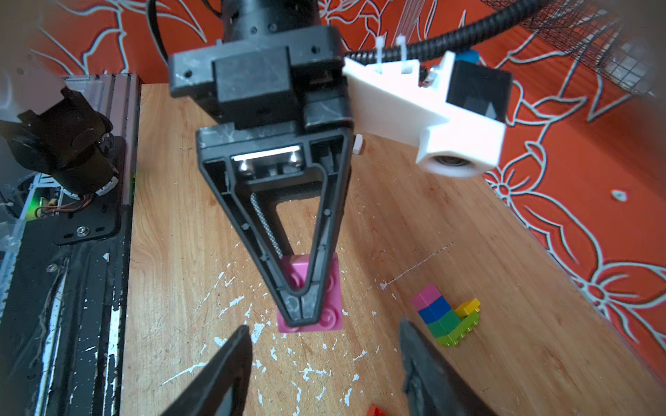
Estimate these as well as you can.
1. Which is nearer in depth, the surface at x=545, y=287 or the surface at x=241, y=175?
The surface at x=241, y=175 is nearer the lens.
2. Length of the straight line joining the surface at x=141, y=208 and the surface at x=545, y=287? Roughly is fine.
About 71 centimetres apart.
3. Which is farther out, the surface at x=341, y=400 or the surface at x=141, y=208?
The more distant is the surface at x=141, y=208.
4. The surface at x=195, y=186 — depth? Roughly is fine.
41 centimetres.
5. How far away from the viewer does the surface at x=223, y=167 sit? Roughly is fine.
The depth is 13 centimetres.
